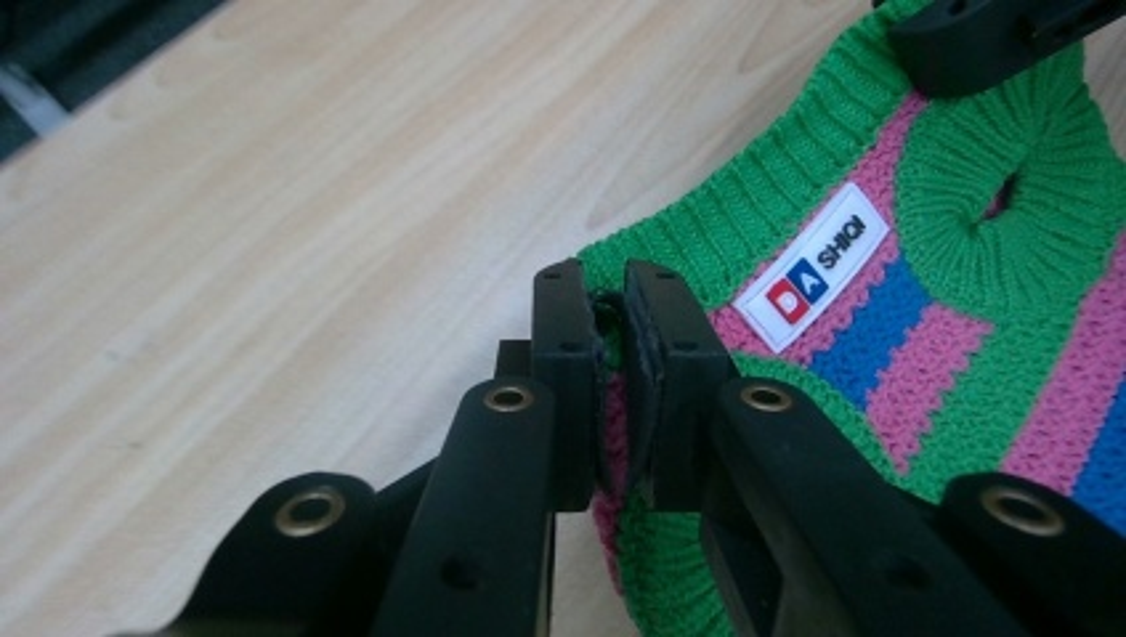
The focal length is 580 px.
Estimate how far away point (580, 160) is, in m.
0.179
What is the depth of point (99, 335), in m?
0.170
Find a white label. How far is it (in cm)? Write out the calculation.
Location: (795, 290)
Opposite edges: (788, 244), (839, 291)
Size in pixels = √((839 − 788)² + (291 − 244)²) = 69 px
Real size ≈ 1.5 cm
Distance from the camera = focal length × real size / size in pixels = 580 × 1.5 / 69 = 12.6 cm
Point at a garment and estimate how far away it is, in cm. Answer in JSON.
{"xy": [954, 362], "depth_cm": 12.1}
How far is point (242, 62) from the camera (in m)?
0.213
